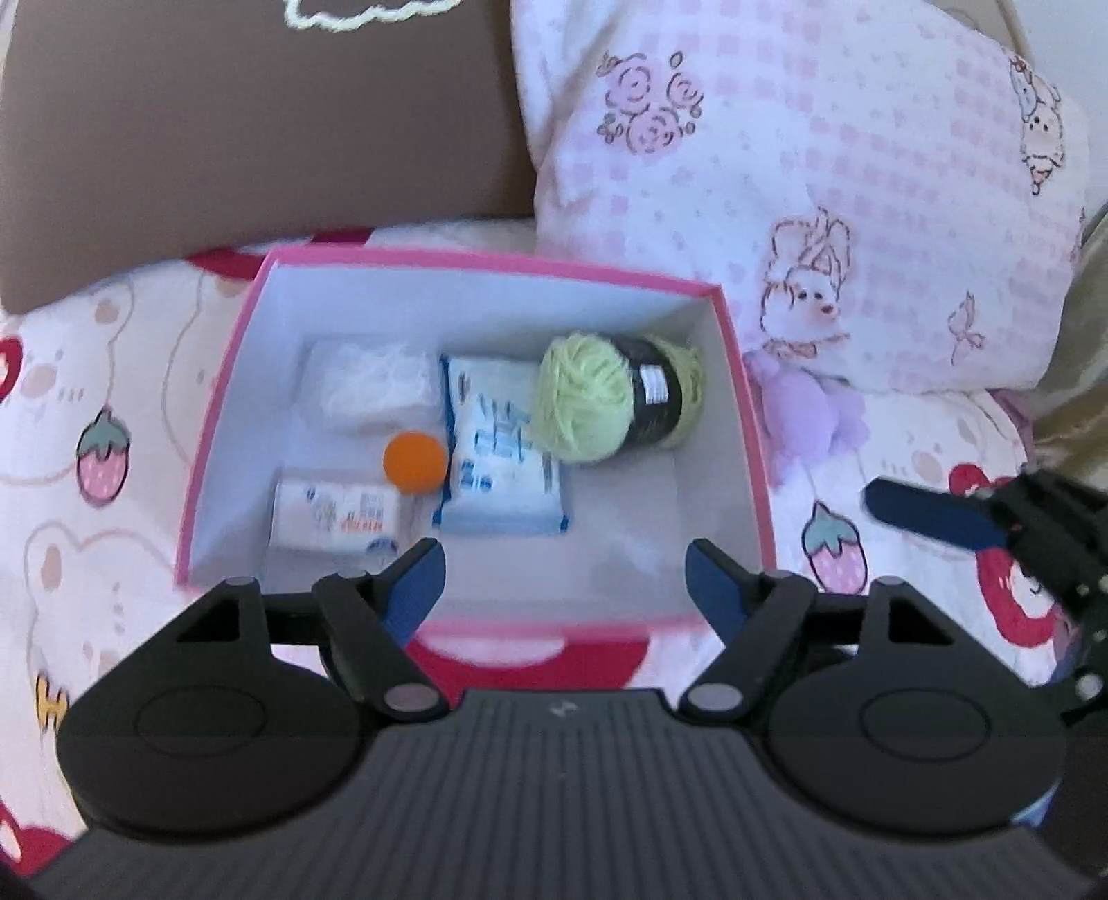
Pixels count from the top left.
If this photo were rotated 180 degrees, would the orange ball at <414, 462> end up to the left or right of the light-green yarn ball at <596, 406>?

right

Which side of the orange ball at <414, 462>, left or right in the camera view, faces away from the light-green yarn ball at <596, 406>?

left

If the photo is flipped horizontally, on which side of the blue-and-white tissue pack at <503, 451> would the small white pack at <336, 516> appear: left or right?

right

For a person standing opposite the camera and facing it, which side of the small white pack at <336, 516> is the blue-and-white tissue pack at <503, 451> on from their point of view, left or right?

left

